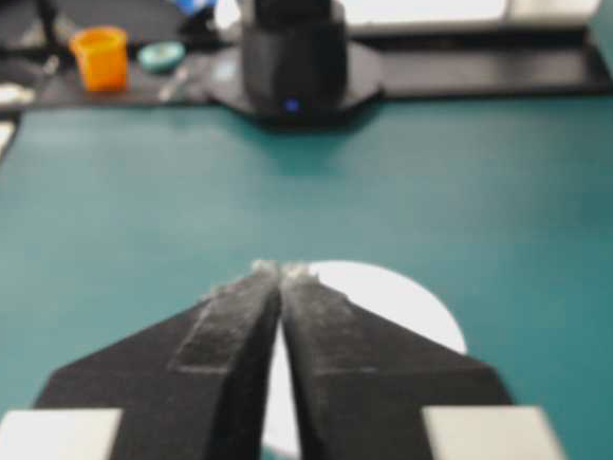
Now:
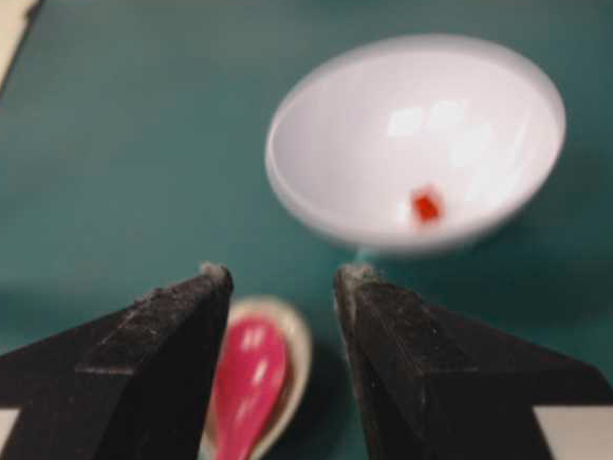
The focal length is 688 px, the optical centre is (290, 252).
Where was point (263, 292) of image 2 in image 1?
out of view
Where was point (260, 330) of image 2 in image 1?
out of view
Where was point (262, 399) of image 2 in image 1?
out of view
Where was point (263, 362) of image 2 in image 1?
out of view
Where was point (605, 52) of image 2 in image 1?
[501, 308]
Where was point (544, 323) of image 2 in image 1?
out of view
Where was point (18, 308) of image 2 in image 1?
out of view
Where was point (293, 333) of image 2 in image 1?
out of view
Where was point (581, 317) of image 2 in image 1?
out of view
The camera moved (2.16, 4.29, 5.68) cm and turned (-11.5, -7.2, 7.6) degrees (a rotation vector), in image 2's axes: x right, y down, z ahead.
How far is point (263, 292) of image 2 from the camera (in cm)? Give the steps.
In image 1: out of view, so can't triangulate
Depth ≈ 38.3 cm
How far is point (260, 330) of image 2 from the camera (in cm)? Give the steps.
In image 1: out of view, so can't triangulate
Depth ≈ 34.2 cm
